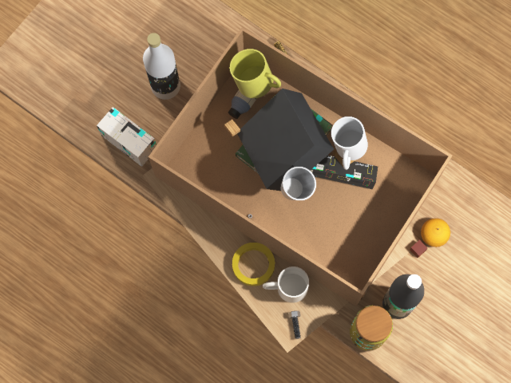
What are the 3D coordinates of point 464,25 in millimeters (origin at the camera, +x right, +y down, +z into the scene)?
(746, -592, 3770)

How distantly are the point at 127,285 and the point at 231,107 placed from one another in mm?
1046

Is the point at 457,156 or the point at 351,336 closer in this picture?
the point at 351,336

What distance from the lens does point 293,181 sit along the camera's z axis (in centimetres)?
252.6

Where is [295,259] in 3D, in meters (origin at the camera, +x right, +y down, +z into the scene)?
(0.095, 0.163, 2.524)

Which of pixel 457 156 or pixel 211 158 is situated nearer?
pixel 211 158

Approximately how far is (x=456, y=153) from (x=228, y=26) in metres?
1.195

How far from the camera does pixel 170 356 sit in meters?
3.471

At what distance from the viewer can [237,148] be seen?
2.683 meters

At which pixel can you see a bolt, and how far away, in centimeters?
(295,322), 255.0 centimeters

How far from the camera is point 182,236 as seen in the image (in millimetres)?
3577

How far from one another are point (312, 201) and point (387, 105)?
3.755ft

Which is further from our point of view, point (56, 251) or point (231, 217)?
point (56, 251)

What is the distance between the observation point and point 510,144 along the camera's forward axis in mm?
3651

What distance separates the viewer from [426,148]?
2540 mm

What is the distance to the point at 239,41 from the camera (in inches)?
103.19

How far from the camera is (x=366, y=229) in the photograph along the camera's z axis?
2.623m

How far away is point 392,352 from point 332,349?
937 mm

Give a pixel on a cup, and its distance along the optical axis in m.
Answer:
[298, 183], 2.528 m
